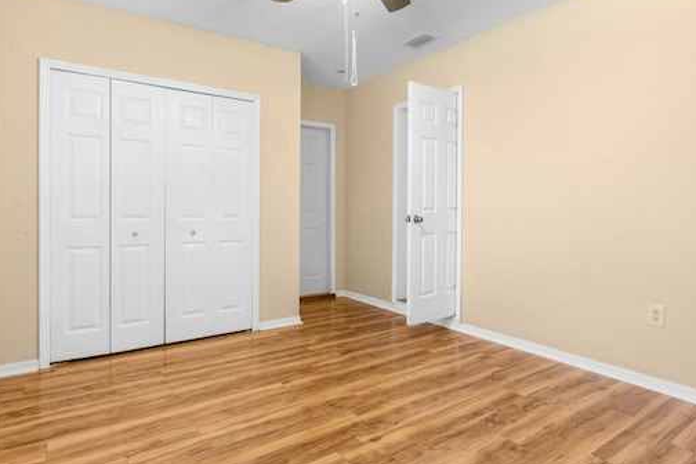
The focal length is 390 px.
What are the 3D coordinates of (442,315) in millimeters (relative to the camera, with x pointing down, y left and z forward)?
(732, -825, 3555)

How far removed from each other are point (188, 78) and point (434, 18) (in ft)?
6.70

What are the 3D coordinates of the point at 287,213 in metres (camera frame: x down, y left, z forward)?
(-0.18, 0.58, 3.71)

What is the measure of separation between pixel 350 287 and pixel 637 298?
2.99 meters

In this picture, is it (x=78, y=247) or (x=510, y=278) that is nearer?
(x=78, y=247)

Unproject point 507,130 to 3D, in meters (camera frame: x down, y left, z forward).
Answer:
(-0.83, -1.29, 3.23)

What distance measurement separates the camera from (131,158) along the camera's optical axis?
287 centimetres

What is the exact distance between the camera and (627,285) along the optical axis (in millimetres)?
2637

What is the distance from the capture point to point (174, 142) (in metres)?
3.06

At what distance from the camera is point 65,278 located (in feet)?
8.81

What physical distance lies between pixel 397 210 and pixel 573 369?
217cm

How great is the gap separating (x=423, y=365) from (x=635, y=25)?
2.59 meters

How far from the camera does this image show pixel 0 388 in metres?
2.32

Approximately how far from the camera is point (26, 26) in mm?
2482

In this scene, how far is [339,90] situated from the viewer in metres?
4.90

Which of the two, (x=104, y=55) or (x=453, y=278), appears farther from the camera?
(x=453, y=278)

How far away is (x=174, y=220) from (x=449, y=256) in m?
2.38

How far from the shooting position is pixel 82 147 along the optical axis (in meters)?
2.69

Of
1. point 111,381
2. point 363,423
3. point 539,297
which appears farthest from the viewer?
point 539,297

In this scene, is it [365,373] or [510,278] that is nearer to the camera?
[365,373]

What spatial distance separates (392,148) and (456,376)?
253 centimetres

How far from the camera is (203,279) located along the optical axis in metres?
3.26

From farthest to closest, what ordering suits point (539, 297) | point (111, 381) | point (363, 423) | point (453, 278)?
point (453, 278), point (539, 297), point (111, 381), point (363, 423)
